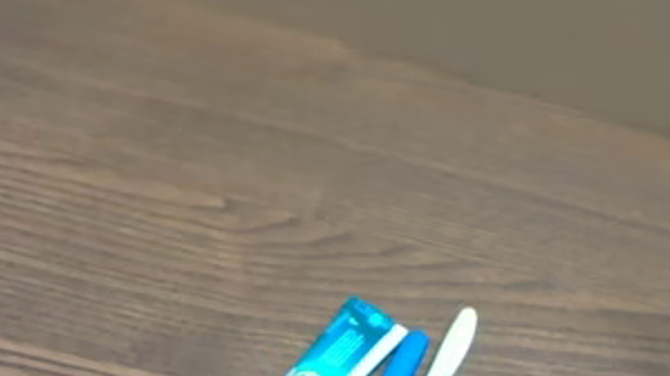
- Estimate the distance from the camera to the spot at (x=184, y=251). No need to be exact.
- 0.36 metres from the camera.
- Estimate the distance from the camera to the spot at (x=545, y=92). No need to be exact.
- 0.60 metres from the camera.
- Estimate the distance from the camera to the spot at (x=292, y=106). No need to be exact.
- 0.50 metres from the camera.
